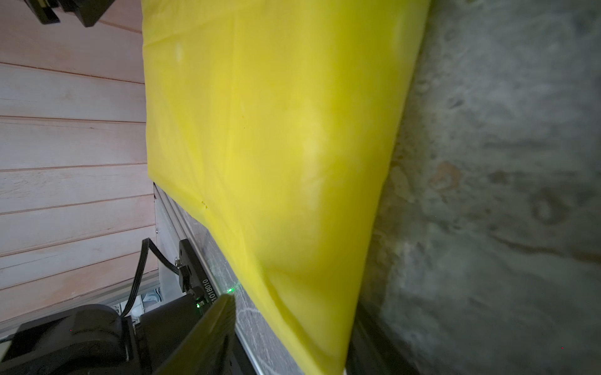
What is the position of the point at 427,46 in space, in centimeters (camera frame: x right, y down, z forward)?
(3.9, -3.7, 6.0)

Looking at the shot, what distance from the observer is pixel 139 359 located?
6.49 inches

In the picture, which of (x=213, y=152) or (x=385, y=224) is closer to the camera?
(x=385, y=224)

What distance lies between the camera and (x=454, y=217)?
0.061m

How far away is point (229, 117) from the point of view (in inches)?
3.76

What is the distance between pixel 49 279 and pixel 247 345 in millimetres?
510

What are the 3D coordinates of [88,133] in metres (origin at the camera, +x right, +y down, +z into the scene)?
(-0.340, -0.082, 0.351)

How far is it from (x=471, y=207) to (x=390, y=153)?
2.5 centimetres

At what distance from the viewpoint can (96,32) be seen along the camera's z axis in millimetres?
306

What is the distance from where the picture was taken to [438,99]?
6.0cm

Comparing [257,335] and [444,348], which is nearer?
[444,348]

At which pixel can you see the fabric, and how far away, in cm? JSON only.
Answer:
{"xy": [276, 129], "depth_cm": 7.4}

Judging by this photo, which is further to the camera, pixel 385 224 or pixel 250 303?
pixel 250 303

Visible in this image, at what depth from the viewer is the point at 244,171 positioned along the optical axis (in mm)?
95

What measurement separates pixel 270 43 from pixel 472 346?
10.7 centimetres

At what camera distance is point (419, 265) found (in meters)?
0.070

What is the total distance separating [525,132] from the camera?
0.049m

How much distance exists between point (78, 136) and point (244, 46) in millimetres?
426
